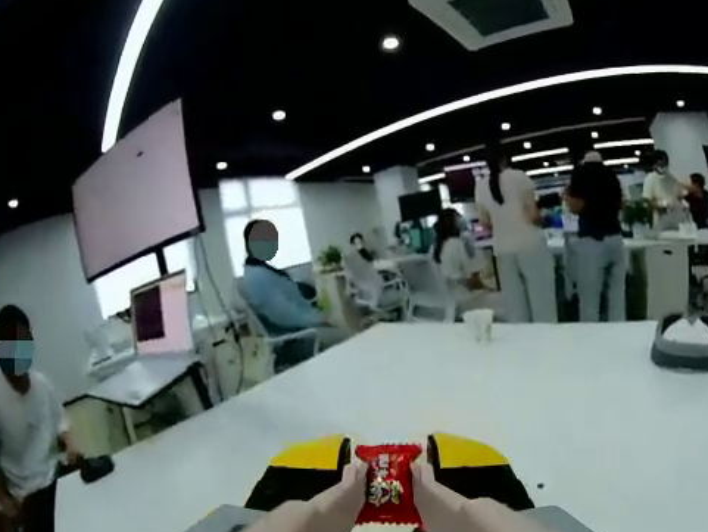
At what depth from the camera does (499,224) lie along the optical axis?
1.640m

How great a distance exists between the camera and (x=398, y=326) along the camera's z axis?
1.066m

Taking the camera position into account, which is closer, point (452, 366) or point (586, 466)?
point (586, 466)

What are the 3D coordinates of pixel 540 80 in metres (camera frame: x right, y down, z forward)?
(1.978, -2.140, 2.556)

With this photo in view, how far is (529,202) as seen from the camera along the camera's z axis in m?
1.518

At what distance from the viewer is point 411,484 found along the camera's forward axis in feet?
0.301

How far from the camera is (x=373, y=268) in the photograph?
308.5 cm

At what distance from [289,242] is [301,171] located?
1.317m

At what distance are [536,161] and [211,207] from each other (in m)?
6.291

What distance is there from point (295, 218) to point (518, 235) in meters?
4.844

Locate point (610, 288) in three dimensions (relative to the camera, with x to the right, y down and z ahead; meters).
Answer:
(1.644, 0.109, 1.514)

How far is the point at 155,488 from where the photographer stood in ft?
1.157

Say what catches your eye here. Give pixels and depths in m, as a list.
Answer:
- paper cup [479, 324]: 0.726 m
- red wrapped candy [386, 482]: 0.096 m

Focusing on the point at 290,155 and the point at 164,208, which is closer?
the point at 164,208

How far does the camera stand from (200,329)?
6.321ft

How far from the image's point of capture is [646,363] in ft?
1.241

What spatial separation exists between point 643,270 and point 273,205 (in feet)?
18.205

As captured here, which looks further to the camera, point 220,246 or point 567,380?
point 220,246
